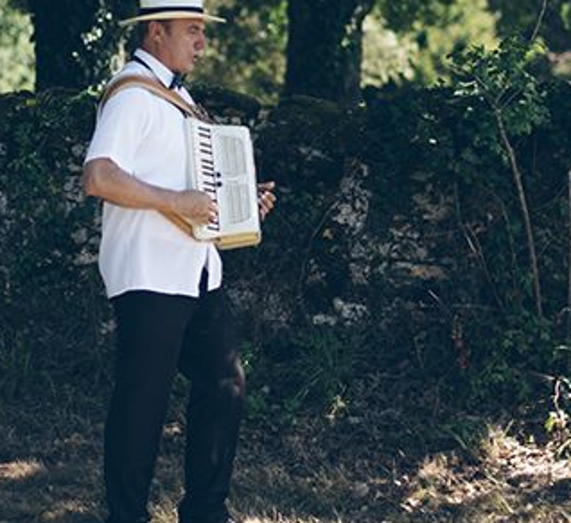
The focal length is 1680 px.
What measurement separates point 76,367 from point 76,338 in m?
0.24

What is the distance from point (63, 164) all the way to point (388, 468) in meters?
2.99

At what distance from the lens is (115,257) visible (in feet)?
23.8

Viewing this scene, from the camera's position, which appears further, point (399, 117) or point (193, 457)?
point (399, 117)

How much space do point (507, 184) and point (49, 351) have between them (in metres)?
2.95

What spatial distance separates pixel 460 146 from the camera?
10.0 m

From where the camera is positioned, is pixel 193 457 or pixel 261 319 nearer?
pixel 193 457

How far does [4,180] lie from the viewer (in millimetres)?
10530

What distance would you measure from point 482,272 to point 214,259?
309 cm

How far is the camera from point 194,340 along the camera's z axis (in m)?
7.44

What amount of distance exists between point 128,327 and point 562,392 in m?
3.25

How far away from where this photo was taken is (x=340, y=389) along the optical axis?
9803mm

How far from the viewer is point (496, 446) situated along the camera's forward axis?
918 cm

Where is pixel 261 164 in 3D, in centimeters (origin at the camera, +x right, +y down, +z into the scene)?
(-15, -60, 1045)

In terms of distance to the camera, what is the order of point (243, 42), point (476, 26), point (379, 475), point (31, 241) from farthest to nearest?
point (476, 26)
point (243, 42)
point (31, 241)
point (379, 475)

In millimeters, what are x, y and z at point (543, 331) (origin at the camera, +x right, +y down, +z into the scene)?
(1515, 413, 9849)

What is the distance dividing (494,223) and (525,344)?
2.56 ft

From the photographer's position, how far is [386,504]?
27.8 ft

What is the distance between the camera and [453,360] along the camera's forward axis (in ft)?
32.7

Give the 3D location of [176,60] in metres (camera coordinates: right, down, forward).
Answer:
(-0.47, -0.88, 7.37)

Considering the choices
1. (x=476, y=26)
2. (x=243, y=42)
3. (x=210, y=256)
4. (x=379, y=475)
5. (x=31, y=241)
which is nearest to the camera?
(x=210, y=256)

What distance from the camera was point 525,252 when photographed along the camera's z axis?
33.1ft

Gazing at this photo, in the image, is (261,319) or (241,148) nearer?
(241,148)
